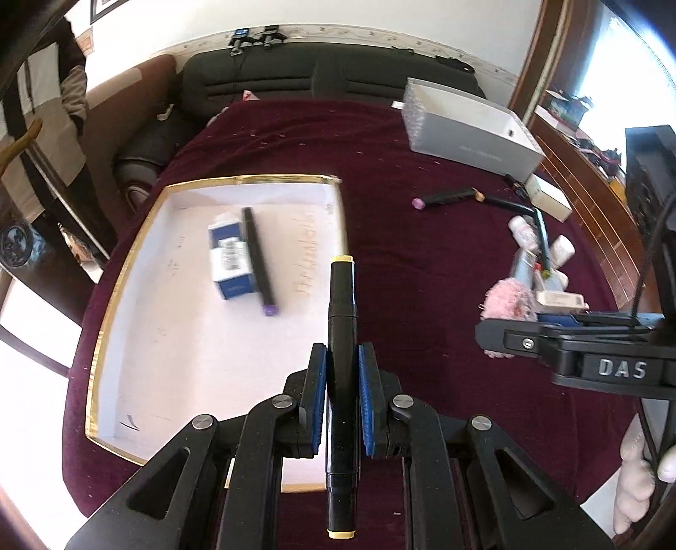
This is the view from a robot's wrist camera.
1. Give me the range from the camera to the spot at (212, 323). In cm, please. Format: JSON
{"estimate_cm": 21.9}
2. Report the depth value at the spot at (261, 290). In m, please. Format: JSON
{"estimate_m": 0.230}
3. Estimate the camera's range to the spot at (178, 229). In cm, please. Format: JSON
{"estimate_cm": 27.1}
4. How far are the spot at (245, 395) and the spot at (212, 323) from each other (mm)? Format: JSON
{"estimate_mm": 74}
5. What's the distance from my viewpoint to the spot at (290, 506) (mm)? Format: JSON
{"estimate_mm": 153}
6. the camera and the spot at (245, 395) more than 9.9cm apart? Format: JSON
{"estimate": true}
